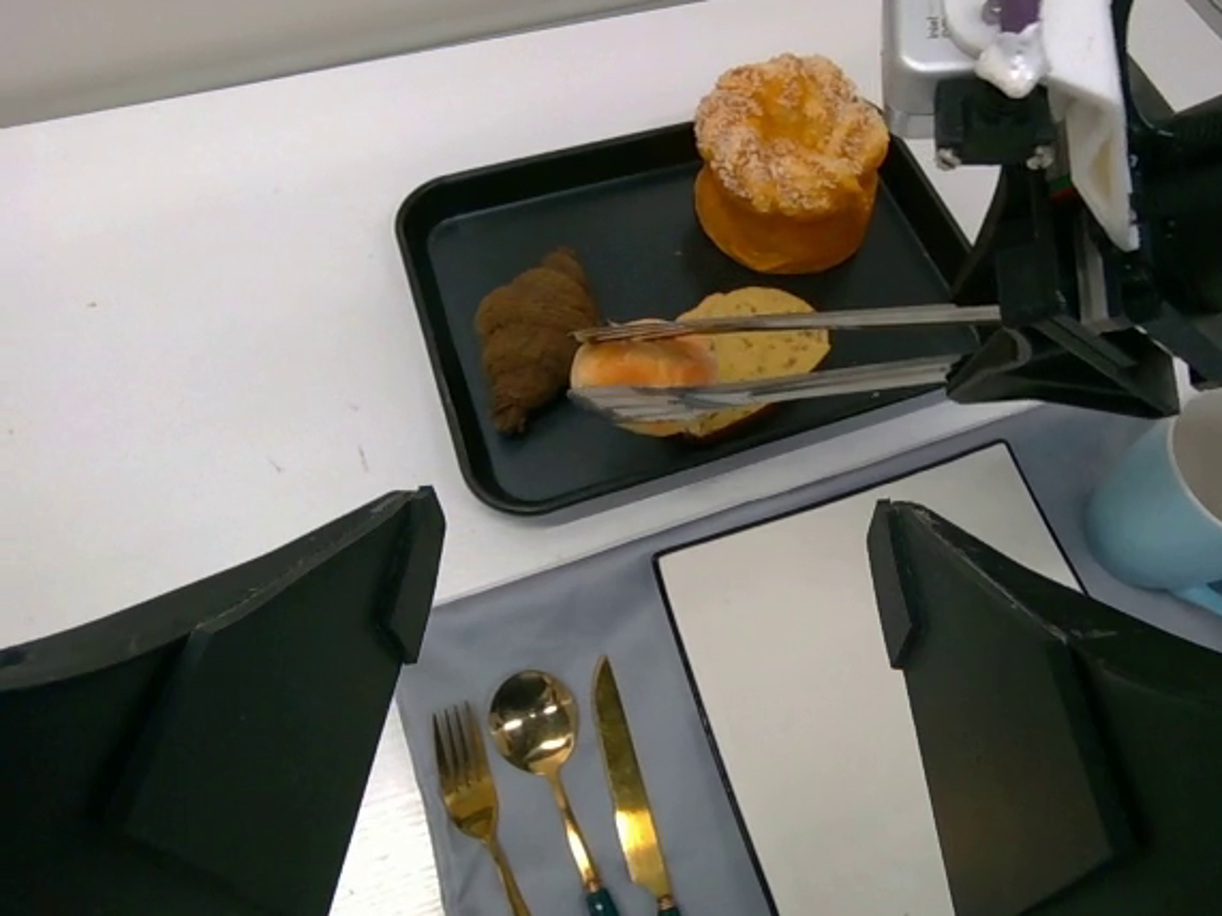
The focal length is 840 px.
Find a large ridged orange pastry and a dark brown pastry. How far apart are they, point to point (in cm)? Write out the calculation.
Large ridged orange pastry: pixel (792, 142), depth ≈ 51.6 cm
Dark brown pastry: pixel (529, 317), depth ≈ 46.1 cm
Gap across the image ≈ 19.0 cm
Depth gap = 51.6 - 46.1 = 5.5 cm
Straight-line distance = √(gap across the image² + depth gap²) = √(19.0² + 5.5²) = 19.8 cm
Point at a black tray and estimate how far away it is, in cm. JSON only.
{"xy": [615, 200], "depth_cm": 55.9}
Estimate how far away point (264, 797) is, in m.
0.095
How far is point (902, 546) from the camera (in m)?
0.139
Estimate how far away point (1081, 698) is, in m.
0.076
